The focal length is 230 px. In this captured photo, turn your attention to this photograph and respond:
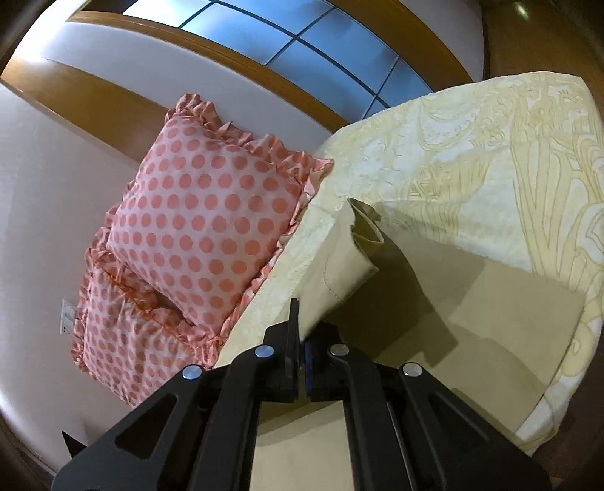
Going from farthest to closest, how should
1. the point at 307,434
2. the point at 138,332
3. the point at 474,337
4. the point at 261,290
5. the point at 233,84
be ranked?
1. the point at 233,84
2. the point at 138,332
3. the point at 261,290
4. the point at 307,434
5. the point at 474,337

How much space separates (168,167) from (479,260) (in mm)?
498

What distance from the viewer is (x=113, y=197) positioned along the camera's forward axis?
47.4 cm

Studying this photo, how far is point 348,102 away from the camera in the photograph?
963 millimetres

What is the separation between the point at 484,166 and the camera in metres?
0.120

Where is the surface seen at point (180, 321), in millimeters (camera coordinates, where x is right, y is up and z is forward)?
(-315, -195, 527)

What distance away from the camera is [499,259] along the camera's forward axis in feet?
0.285

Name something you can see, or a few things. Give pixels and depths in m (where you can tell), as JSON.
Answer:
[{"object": "pant leg", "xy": [339, 264]}, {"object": "cream patterned bedspread", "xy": [509, 170]}, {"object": "pants", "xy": [490, 321], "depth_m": 0.079}]

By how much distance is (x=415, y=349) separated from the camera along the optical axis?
10.9cm

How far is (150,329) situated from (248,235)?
1.196ft

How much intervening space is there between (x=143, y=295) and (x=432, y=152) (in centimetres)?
66.5

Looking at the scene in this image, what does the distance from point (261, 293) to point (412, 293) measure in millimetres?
283

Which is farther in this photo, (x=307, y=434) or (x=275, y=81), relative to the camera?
(x=275, y=81)

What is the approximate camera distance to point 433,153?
0.576 ft

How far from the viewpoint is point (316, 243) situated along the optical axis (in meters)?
0.290

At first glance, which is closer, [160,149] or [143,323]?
[160,149]

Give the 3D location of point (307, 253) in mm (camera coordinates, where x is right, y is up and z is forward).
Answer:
(8, -9, 299)

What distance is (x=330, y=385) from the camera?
0.064 m
